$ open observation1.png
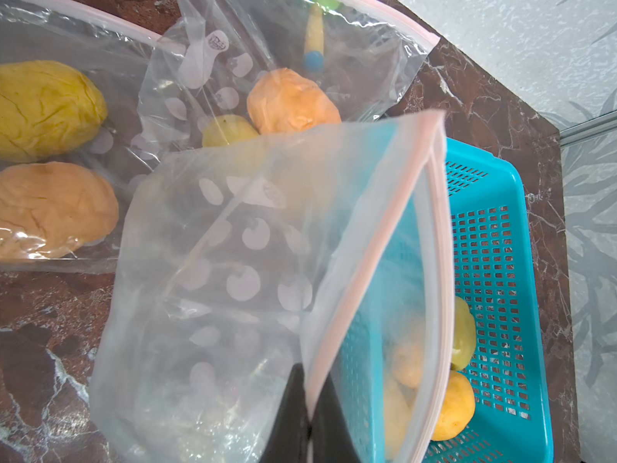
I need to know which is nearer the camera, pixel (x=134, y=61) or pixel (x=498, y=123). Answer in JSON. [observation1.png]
{"value": "pixel (x=134, y=61)"}
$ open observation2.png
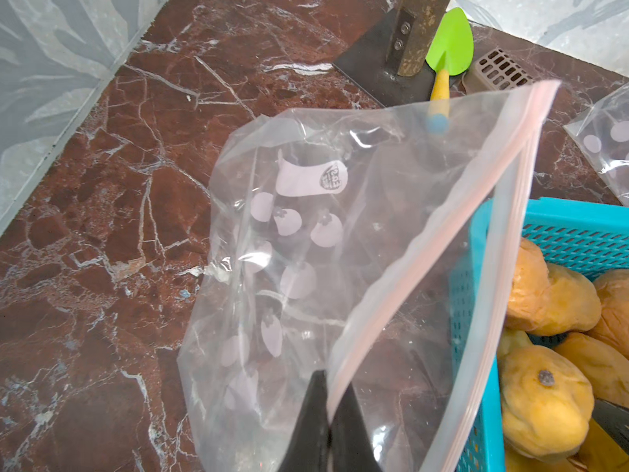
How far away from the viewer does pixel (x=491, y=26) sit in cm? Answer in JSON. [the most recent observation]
{"value_cm": 41.5}
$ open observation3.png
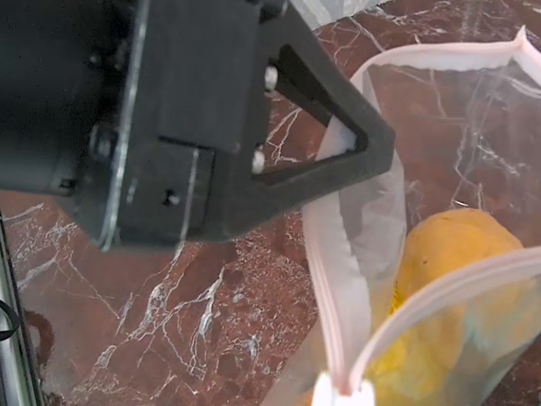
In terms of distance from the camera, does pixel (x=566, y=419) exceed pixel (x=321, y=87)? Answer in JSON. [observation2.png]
{"value": false}
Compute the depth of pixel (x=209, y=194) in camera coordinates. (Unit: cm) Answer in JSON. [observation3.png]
{"value_cm": 11.7}
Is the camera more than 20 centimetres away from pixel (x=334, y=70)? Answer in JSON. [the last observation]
{"value": false}
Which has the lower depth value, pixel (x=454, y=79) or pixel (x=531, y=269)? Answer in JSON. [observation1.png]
{"value": "pixel (x=531, y=269)"}
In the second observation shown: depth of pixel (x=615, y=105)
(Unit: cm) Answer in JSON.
{"value_cm": 32.1}
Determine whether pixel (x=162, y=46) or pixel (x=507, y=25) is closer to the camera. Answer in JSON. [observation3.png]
{"value": "pixel (x=162, y=46)"}
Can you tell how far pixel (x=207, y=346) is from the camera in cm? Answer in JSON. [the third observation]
{"value_cm": 36.1}
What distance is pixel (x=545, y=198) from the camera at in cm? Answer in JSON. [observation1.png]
{"value_cm": 59.4}
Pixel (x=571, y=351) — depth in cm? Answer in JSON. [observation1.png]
{"value_cm": 55.2}
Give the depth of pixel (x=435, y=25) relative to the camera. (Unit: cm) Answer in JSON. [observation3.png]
{"value_cm": 56.6}
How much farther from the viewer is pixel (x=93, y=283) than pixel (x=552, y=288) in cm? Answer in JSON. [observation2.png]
{"value_cm": 5.0}
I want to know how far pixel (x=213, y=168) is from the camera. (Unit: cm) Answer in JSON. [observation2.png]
{"value_cm": 32.1}
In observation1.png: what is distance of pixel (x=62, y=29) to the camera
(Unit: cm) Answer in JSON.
{"value_cm": 23.2}
